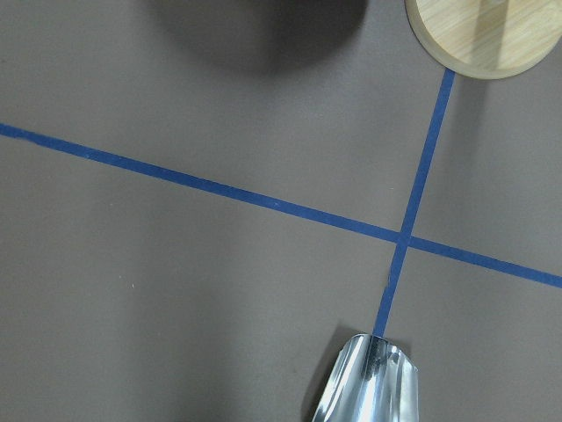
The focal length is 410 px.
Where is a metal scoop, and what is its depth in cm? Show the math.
Position in the image: (371, 387)
Edge pixels: (329, 378), (416, 378)
Size in pixels = 416 − 329 = 87 px
Physical size ≈ 7.5 cm
Distance from the camera = focal length × physical size ÷ size in pixels = 410 × 7.5 ÷ 87 = 35.3 cm
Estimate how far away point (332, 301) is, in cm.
36.0
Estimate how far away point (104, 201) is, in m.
0.353
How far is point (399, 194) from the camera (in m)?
0.363
